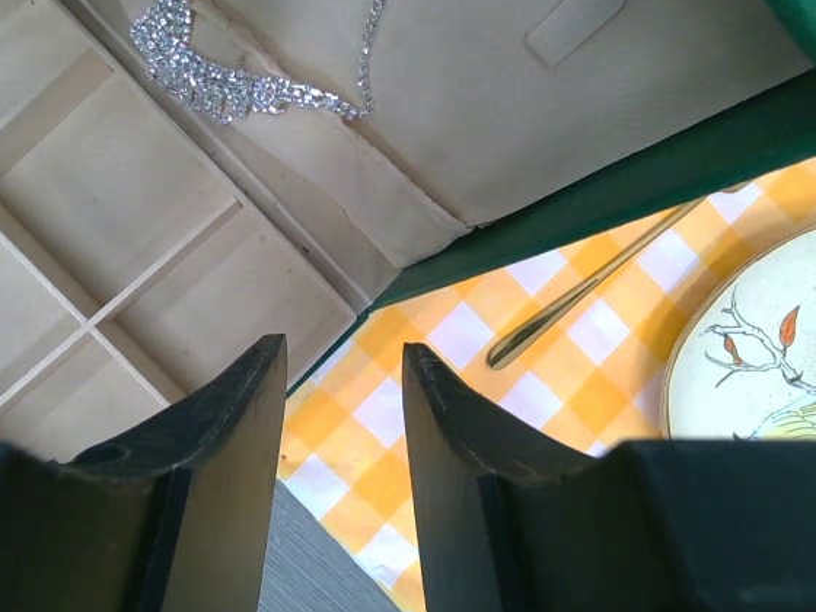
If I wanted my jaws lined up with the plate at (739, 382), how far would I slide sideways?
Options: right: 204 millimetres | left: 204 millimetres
right: 204 millimetres
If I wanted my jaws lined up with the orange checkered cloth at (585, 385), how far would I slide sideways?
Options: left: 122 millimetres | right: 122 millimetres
right: 122 millimetres
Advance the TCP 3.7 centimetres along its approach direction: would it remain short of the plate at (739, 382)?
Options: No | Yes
Yes
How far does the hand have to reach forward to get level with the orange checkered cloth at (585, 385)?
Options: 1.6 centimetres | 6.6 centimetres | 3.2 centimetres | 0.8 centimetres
6.6 centimetres
